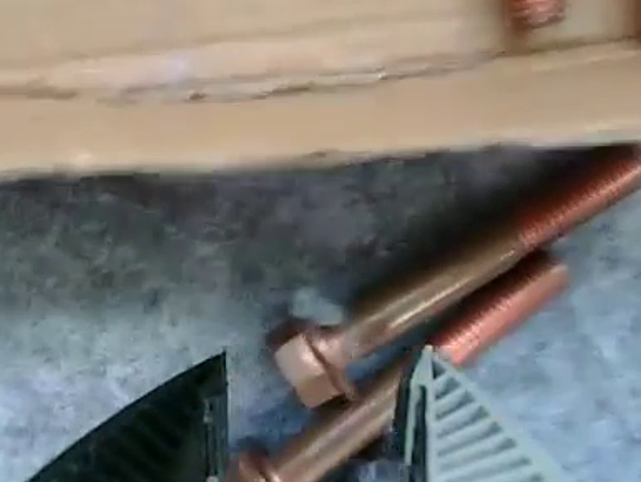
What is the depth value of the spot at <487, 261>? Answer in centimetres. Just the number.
13.1
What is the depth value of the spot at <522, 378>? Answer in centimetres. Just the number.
14.4
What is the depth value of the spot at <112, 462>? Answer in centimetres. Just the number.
9.6
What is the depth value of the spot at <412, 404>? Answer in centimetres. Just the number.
11.0
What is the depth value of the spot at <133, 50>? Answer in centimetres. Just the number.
12.4
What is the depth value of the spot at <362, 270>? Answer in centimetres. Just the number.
13.6
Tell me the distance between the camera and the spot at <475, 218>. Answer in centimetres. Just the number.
13.7
